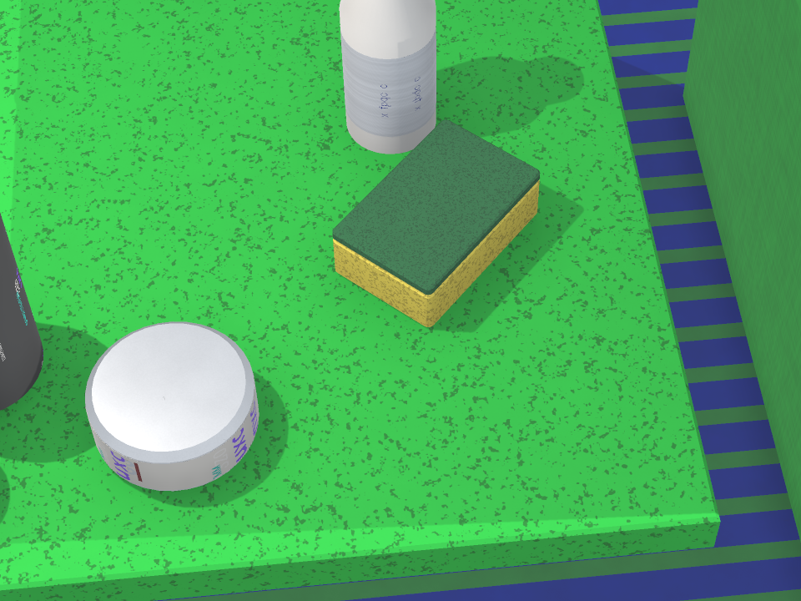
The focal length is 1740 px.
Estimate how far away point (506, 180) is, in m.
0.946
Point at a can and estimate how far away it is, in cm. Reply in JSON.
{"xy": [173, 406], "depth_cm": 86.4}
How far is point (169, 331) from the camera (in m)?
0.891
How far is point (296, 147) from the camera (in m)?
1.011
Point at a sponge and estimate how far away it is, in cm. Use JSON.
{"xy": [435, 222], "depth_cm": 92.9}
